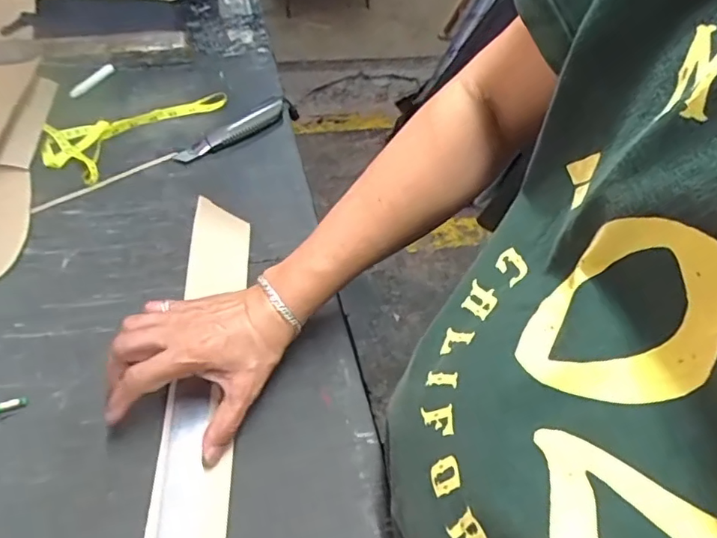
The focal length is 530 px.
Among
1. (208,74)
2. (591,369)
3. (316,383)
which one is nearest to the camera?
(591,369)

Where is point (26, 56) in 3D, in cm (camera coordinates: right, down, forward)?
(-46.8, -29.9, 76.2)

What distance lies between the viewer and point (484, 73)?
37.3 cm

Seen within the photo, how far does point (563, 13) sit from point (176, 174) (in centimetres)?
49.4

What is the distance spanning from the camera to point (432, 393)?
12.23 inches

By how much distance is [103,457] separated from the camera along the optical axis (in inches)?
17.04

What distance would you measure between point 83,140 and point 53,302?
0.850 ft

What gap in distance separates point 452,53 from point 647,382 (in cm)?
201.1

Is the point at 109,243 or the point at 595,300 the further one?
the point at 109,243

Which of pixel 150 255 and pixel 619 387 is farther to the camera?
pixel 150 255

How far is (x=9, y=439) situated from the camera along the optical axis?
438 mm

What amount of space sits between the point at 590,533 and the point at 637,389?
2.46 inches

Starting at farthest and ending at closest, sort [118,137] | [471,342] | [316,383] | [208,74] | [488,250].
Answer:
1. [208,74]
2. [118,137]
3. [316,383]
4. [488,250]
5. [471,342]

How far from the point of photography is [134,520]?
40.8 centimetres

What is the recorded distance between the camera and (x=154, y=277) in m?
0.55

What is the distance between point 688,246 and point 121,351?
38.7 centimetres

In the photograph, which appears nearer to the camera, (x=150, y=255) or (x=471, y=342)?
(x=471, y=342)

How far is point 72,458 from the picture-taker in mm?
430

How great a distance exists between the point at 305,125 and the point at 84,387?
6.326 ft

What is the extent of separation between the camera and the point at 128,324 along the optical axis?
1.449 ft

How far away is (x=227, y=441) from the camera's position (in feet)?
1.40

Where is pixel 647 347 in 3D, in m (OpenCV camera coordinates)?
(0.120, 0.033, 0.219)

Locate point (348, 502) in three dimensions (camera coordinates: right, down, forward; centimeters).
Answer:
(-0.8, 18.5, 42.0)
